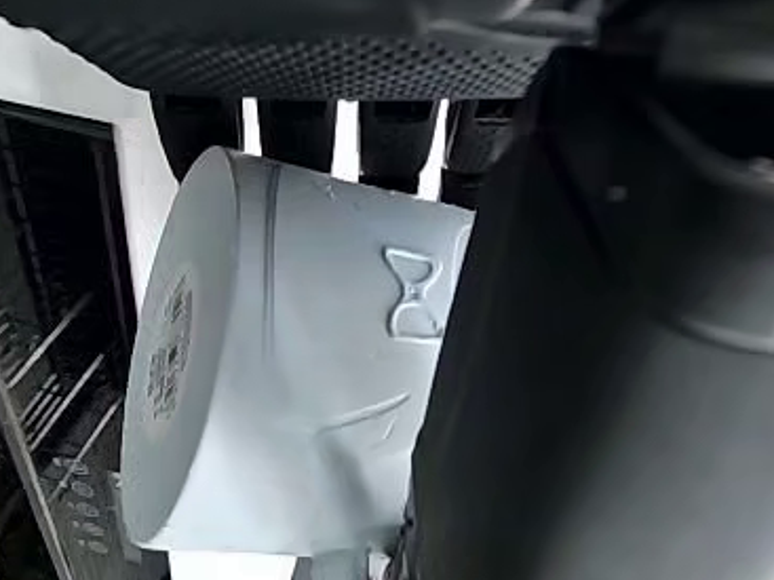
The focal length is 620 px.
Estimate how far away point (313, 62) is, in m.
0.080
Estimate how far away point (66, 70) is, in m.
0.217
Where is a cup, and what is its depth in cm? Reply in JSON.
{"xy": [287, 361], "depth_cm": 9.2}
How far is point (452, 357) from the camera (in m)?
0.063
